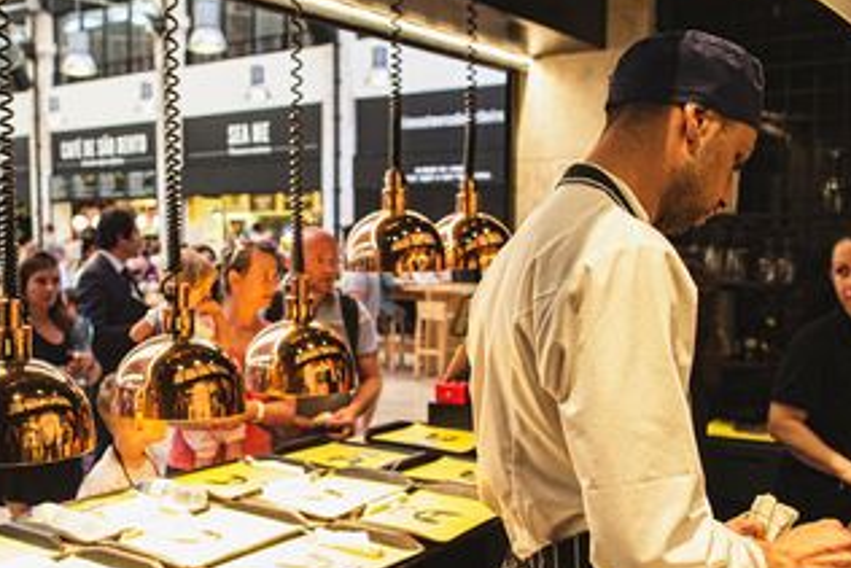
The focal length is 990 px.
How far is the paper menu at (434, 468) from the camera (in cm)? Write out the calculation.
Edges: (401, 473), (476, 476)
True span ≈ 25.6 cm
Apparent span = √((476 − 401)² + (476 − 473)²) = 75 px
Depth = focal length × true span / apparent span = 990 × 25.6 / 75 = 337.9 cm
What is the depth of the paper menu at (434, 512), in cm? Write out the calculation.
Edges: (359, 521), (493, 513)
True span ≈ 38.6 cm
Apparent span = √((493 − 359)² + (521 − 513)²) = 134 px
Depth = focal length × true span / apparent span = 990 × 38.6 / 134 = 285.2 cm
